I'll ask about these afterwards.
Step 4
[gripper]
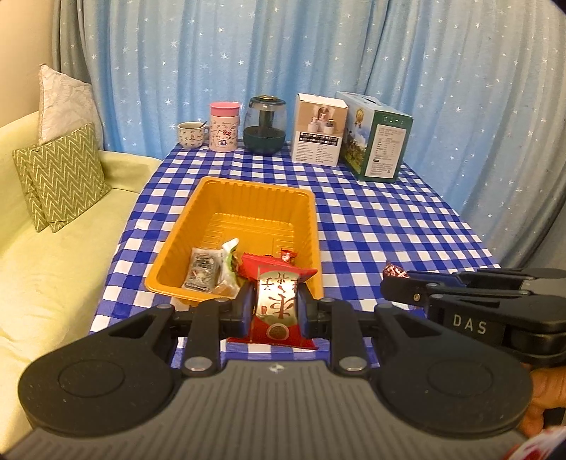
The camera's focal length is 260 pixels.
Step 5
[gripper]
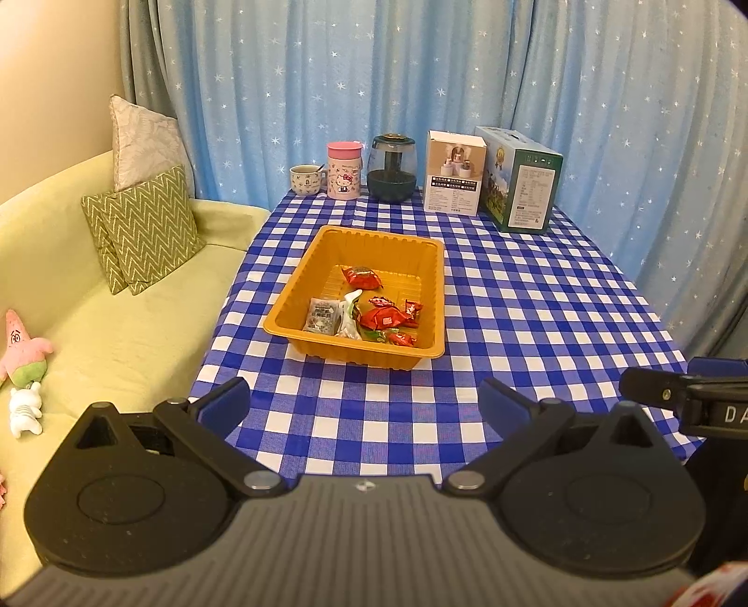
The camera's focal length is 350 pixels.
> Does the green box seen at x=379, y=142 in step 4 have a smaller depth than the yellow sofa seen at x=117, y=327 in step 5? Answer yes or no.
Yes
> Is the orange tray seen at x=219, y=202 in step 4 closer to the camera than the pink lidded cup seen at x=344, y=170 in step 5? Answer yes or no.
Yes
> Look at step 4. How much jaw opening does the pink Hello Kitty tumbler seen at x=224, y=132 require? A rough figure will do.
Approx. 3 in
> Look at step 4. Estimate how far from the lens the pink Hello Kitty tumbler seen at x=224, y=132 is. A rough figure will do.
Approx. 28 in
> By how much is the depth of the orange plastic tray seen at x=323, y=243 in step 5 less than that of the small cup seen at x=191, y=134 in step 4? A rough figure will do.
6 in
